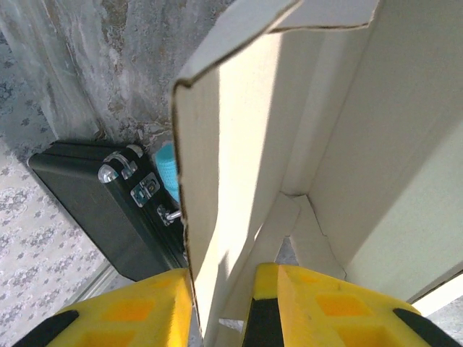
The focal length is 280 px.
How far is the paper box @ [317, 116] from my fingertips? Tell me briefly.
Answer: Measured from the fingertips, the paper box @ [317, 116] is 157 mm away.
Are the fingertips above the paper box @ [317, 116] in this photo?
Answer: No.
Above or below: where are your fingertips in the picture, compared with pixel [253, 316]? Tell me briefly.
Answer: In the picture, the fingertips are above pixel [253, 316].
